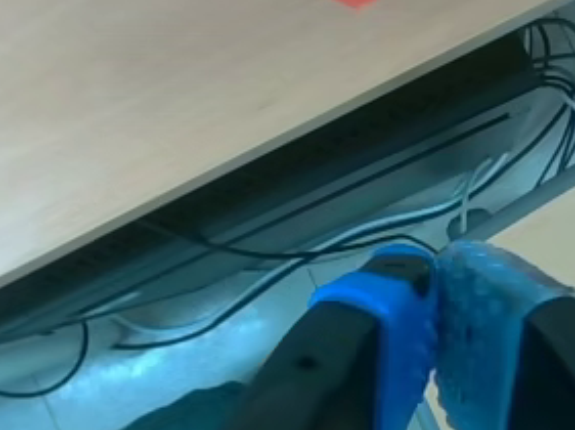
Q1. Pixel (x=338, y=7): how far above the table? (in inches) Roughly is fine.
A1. 0 inches

